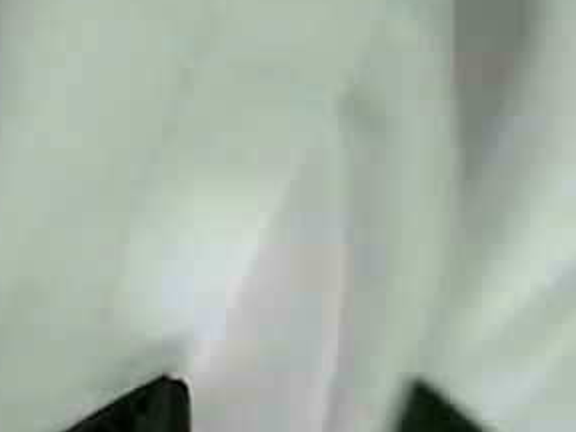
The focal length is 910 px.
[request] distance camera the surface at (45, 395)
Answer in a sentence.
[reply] The surface at (45, 395) lies at roughly 157 mm from the camera.
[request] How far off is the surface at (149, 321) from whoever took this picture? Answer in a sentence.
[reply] The surface at (149, 321) lies at roughly 158 mm from the camera.
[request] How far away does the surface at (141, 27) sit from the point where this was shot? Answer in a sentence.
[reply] From the viewpoint of this photo, the surface at (141, 27) is 143 mm away.
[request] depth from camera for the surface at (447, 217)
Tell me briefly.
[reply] The depth of the surface at (447, 217) is 155 mm.
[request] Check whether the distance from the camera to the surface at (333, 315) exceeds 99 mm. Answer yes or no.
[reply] Yes.
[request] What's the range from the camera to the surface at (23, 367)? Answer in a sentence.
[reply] The estimated depth of the surface at (23, 367) from the camera is 155 mm.
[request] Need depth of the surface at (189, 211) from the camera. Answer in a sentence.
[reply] Judging by eye, the surface at (189, 211) is 155 mm from the camera.
